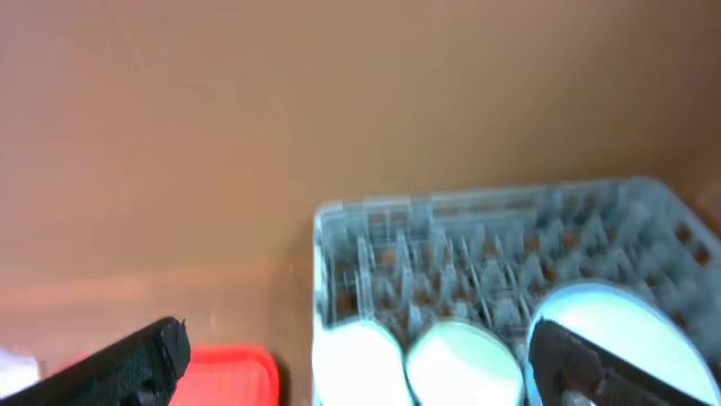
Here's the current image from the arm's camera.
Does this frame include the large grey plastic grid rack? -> Yes
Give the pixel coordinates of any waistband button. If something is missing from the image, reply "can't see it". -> can't see it
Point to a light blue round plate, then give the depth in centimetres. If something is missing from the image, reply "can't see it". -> (614,337), 33.4 centimetres
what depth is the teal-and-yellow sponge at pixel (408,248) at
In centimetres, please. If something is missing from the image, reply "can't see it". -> can't see it
